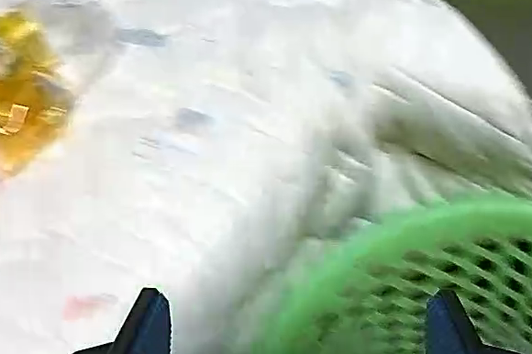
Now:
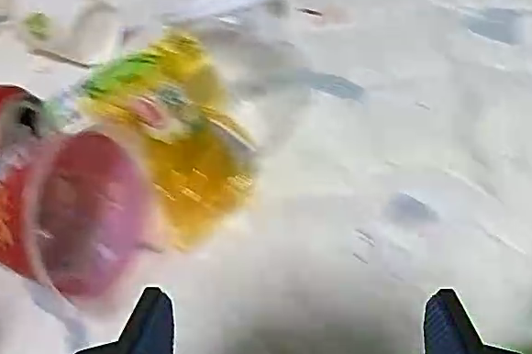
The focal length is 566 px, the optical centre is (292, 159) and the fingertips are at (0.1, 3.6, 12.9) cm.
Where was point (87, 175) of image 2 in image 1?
out of view
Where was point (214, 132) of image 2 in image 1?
[32, 77]
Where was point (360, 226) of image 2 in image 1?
[147, 135]
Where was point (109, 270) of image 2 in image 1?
out of view
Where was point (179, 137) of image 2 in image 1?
[0, 77]
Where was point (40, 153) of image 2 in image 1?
out of view
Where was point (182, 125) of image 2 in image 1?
[2, 67]
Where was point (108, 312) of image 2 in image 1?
out of view
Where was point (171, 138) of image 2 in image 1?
out of view
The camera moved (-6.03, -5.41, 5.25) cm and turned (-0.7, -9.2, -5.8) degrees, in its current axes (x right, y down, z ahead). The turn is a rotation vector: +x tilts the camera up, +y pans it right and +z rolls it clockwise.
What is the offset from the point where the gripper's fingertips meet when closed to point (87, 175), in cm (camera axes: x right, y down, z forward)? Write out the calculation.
Same point in image 1: out of view, so can't triangulate
Estimated depth ≈ 24.0 cm
Right of the camera ≈ -9.1 cm
Down from the camera ≈ 0.7 cm
Offset = (right, down, depth) − fingertips = (-9.1, 0.7, 24.0) − (0.1, 3.6, 12.9) = (-9.2, -2.9, 11.1) cm
Would the fingertips close on that exact spot? no
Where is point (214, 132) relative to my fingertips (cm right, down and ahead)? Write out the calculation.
Same point in image 1: (32, 77)
Lens distortion: too large to triangulate
Estimated depth ≈ 27.4 cm
Right of the camera = (x − centre x) × depth / focal length = (214 − 292) × 27.4 / 566 = -3.8 cm
Down from the camera = (y − centre y) × depth / focal length = (132 − 159) × 27.4 / 566 = -1.3 cm
Offset = (right, down, depth) − fingertips = (-3.8, -1.3, 27.4) − (0.1, 3.6, 12.9) = (-3.9, -4.9, 14.5) cm
Would the fingertips close on that exact spot? no
